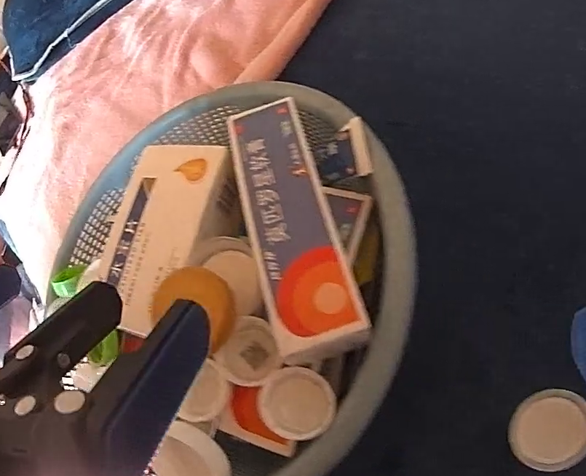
> Distance of point (105, 403) from the lens, in cm?
From the viewpoint of this photo, point (105, 403) is 7.6cm away.
> how far behind point (193, 204), depth-wise, is point (15, 136), in cm?
From the viewpoint, point (15, 136) is farther than point (193, 204) by approximately 29.7cm.
> Quick one: point (517, 434) nearer the lens than point (169, 20)? Answer yes or no.
yes
> What's the distance to point (429, 36) from the camera position, in cm?
The distance between the camera and point (429, 36) comes out to 29.0cm.
